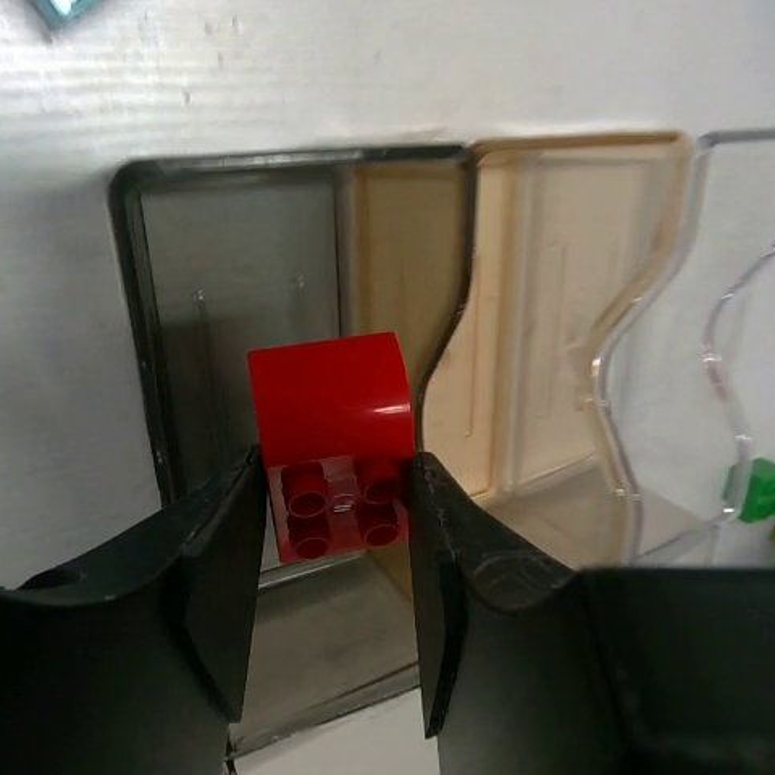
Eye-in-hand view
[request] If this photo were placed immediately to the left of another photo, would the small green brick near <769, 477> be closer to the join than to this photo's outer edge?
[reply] Yes
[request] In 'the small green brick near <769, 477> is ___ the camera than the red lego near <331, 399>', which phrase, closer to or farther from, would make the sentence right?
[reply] Farther from
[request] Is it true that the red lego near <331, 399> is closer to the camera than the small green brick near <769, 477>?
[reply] Yes
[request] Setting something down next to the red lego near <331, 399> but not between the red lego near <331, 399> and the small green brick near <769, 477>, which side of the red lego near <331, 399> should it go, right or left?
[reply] Left
